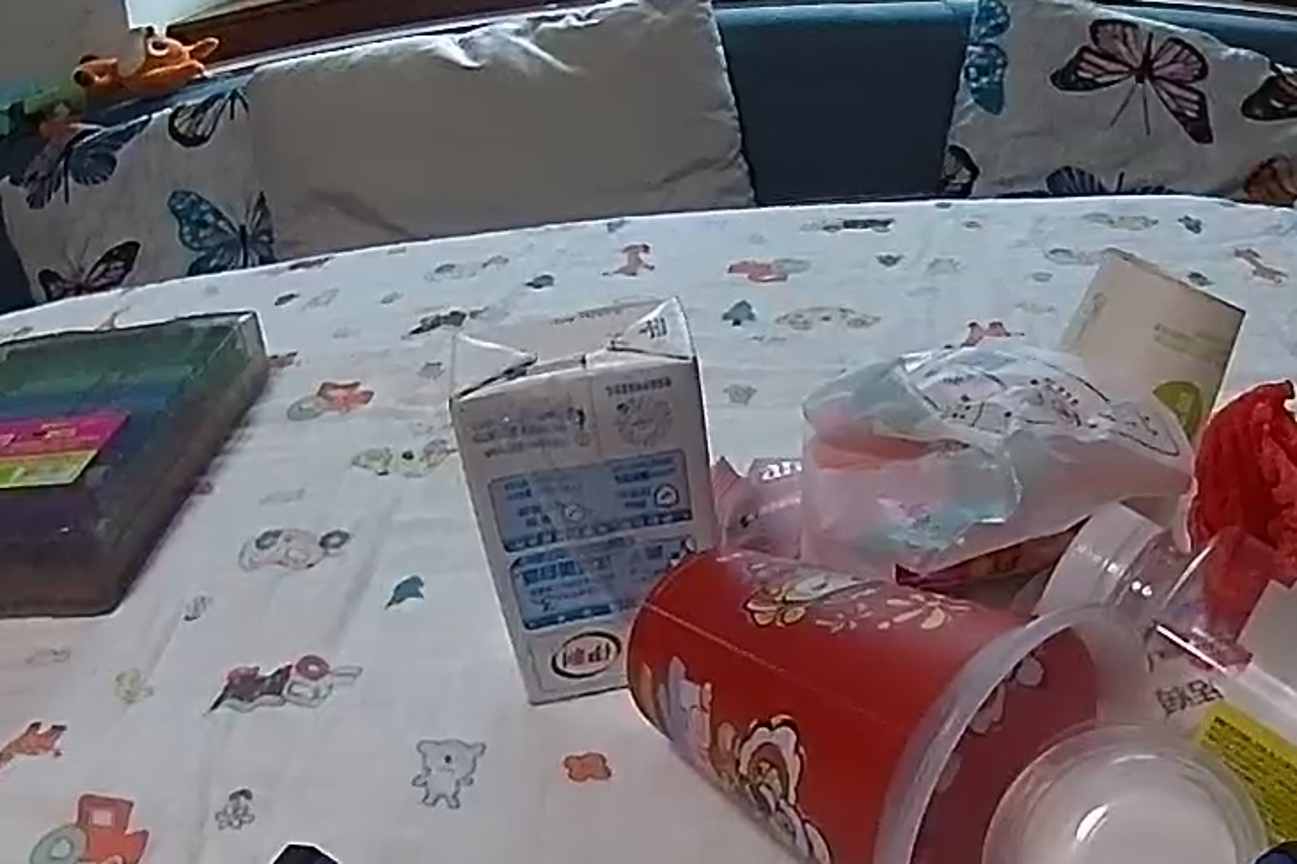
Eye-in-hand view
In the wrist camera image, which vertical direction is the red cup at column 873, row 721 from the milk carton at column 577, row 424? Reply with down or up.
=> down
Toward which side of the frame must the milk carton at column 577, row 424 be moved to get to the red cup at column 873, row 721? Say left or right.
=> right
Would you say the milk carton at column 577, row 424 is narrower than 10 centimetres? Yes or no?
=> yes
